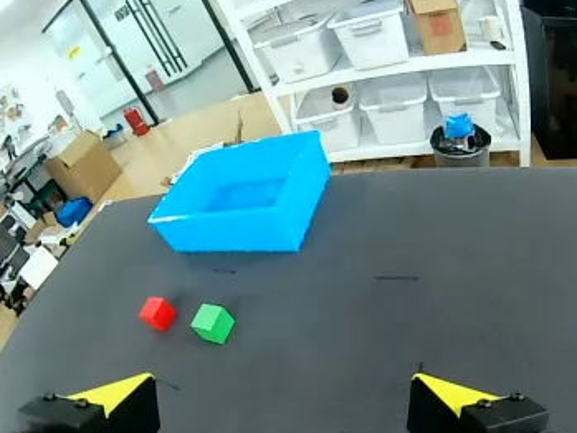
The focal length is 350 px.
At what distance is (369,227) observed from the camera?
402 mm

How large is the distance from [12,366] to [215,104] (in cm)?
364.4

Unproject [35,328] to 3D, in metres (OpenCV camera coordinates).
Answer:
(-0.520, 0.208, 0.549)

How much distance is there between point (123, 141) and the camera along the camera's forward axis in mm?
4395

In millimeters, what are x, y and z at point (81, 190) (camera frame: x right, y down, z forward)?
(-2098, -317, 3123)

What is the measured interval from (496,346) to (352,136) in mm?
1473

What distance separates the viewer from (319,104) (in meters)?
1.723

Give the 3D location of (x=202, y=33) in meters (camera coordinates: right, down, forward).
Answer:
(-0.923, -1.998, 3.341)

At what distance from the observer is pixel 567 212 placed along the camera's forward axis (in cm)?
29.5

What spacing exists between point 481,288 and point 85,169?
3632mm

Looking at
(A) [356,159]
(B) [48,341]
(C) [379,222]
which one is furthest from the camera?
(A) [356,159]

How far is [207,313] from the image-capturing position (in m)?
0.358

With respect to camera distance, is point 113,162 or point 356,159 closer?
point 356,159

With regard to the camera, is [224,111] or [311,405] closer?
[311,405]

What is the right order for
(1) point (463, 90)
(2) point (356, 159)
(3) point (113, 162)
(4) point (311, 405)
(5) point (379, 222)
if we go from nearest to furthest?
(4) point (311, 405) < (5) point (379, 222) < (1) point (463, 90) < (2) point (356, 159) < (3) point (113, 162)

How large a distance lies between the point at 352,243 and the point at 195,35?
376.6cm

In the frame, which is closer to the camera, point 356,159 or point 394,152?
point 394,152

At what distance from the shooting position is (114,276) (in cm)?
55.0

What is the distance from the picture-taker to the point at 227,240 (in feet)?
1.469

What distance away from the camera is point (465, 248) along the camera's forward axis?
323 mm

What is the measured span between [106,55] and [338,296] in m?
4.690

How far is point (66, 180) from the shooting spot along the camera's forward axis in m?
3.137

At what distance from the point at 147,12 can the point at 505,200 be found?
4.144 metres
